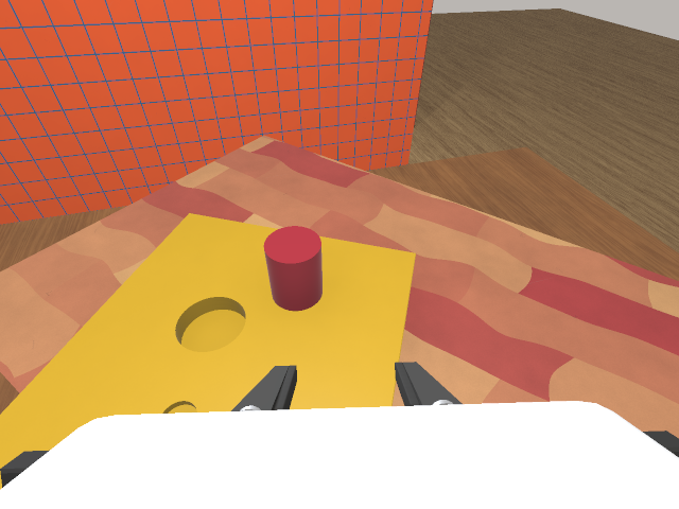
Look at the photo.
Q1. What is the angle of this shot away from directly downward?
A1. Around 47 degrees.

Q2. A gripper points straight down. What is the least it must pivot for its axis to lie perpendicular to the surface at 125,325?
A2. Around 0 degrees.

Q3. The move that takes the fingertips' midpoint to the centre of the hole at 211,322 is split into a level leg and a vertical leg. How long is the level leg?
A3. Around 4.6 inches.

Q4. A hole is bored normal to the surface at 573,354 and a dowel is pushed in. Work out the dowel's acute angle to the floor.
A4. Around 90 degrees.

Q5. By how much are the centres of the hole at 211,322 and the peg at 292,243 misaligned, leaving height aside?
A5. Around 2.3 inches.

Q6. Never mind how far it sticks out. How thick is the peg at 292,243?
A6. Around 1.4 inches.

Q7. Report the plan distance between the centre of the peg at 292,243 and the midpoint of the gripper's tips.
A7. Around 4.5 inches.

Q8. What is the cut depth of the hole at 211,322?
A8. Around 0.5 inches.

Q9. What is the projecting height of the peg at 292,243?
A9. Around 1.7 inches.

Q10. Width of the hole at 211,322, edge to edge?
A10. Around 1.7 inches.

